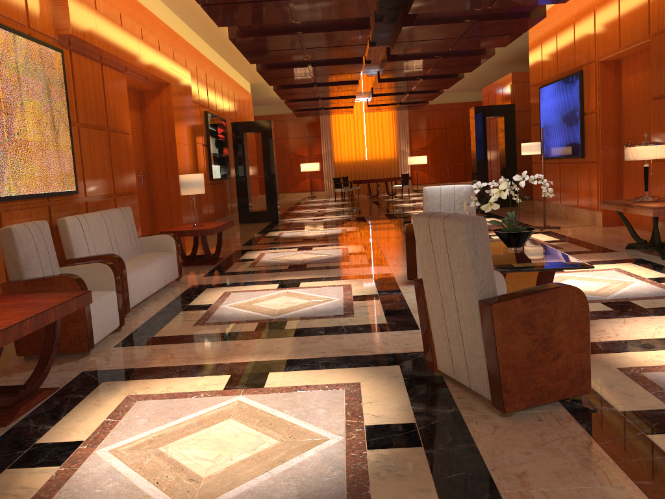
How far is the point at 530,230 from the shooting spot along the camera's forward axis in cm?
445

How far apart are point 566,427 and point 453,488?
0.74 m

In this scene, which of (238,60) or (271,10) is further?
(238,60)

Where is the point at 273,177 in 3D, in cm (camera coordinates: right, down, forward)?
(-146, -121, 1415)

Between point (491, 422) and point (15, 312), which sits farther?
point (15, 312)

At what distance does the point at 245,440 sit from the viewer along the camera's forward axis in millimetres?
2670

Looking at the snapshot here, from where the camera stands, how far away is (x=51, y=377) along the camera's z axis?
12.2ft

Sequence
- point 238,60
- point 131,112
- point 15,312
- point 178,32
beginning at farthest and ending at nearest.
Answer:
point 238,60 → point 178,32 → point 131,112 → point 15,312

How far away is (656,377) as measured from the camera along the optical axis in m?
3.09

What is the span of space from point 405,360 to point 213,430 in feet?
4.36

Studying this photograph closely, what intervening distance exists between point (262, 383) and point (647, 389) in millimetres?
2073

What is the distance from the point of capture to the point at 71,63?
612 cm

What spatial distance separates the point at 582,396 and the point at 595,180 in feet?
24.1

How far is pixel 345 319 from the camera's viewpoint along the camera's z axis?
15.4ft

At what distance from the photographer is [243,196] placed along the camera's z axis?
560 inches

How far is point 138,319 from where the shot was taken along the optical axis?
5.13 m

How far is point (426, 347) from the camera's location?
3292 mm

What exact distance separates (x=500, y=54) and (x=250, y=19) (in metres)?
10.9

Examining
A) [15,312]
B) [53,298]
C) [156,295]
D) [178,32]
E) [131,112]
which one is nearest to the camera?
[15,312]

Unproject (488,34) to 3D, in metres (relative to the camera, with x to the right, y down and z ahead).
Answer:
(2.60, -3.21, 9.64)

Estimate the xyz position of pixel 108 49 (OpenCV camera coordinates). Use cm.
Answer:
(-262, -208, 674)

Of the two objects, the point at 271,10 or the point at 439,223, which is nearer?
the point at 439,223

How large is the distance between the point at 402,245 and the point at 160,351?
5.19 metres
